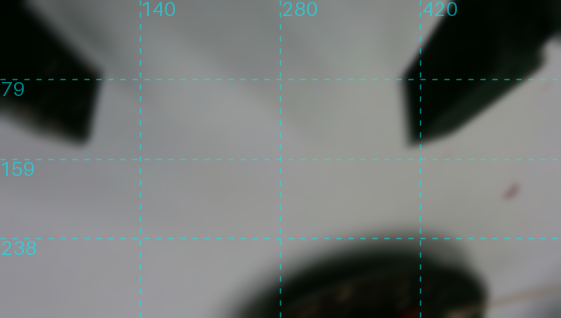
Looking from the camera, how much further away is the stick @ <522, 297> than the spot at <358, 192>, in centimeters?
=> Roughly 12.1cm.
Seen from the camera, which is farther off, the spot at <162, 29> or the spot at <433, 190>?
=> The spot at <433, 190>, it's more distant.
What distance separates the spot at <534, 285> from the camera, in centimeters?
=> 28.7cm.
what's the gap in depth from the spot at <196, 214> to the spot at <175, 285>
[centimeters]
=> Close to 2.8cm.
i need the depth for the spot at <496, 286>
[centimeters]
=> About 27.2cm.
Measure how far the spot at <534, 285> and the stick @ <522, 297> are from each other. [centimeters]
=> Best guess: 1.5cm.
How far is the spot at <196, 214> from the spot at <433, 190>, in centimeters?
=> About 13.2cm apart.
